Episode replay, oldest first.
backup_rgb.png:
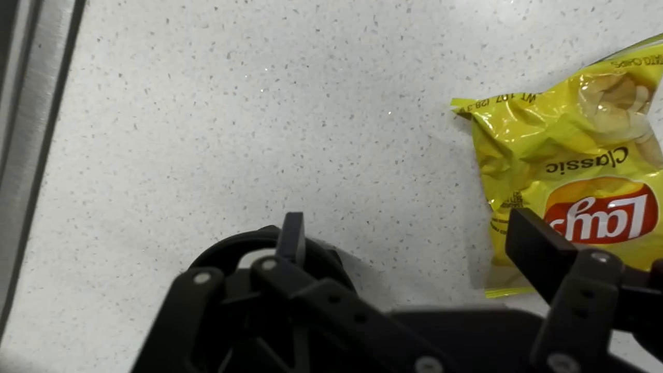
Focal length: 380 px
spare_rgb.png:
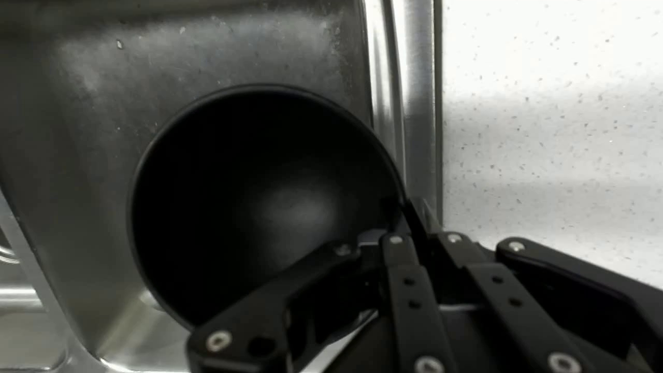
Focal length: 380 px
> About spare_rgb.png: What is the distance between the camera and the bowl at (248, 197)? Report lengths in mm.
220mm from the camera.
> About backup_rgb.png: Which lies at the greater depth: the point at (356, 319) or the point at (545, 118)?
The point at (545, 118), by depth.
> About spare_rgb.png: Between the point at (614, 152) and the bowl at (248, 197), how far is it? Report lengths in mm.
My estimate is 269mm.
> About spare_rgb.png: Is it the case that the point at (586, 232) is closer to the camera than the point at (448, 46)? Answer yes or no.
no
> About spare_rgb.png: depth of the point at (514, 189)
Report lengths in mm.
I'd estimate 306mm.
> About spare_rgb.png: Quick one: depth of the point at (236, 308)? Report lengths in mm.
I'd say 96mm.
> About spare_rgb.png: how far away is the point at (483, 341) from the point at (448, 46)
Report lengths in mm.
233mm or so.
